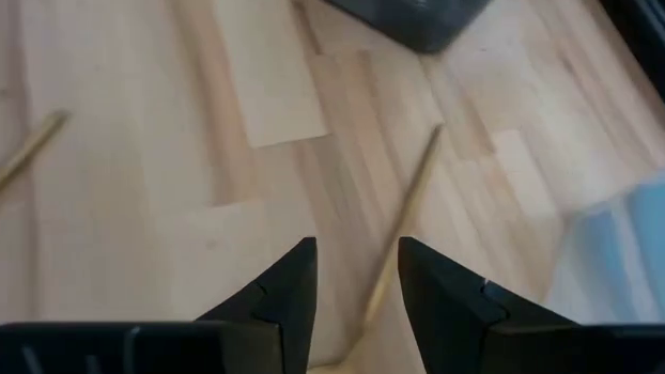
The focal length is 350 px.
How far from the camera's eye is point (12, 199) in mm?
145

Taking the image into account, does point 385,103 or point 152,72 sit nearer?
point 152,72

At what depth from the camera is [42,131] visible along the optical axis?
0.156 metres

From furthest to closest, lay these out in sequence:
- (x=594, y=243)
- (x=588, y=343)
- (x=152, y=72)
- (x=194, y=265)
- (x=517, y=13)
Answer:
1. (x=517, y=13)
2. (x=594, y=243)
3. (x=152, y=72)
4. (x=194, y=265)
5. (x=588, y=343)

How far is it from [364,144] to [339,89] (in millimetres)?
36

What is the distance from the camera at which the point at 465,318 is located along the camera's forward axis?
0.224 feet

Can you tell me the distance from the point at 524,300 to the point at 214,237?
12.7cm

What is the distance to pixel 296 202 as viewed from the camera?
170mm

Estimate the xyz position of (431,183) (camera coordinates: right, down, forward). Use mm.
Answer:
(54, -2, 189)

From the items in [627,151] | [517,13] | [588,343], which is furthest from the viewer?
[517,13]

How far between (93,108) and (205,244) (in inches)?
3.40

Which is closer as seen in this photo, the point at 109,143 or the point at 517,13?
the point at 109,143

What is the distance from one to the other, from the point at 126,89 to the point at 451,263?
0.562 feet

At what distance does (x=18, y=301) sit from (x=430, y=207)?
18.4 centimetres

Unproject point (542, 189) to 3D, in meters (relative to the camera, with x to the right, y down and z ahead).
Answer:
(0.124, 0.002, 0.204)

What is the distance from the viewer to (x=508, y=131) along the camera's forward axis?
213 millimetres

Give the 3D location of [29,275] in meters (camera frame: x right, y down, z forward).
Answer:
(-0.121, 0.035, 0.137)

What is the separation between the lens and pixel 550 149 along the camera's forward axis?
0.215 meters

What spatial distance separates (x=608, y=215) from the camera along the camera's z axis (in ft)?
0.680

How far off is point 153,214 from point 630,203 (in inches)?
10.68

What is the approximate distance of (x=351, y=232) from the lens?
0.559 feet

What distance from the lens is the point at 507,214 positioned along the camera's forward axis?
193 millimetres

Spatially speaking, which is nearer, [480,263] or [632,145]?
[480,263]
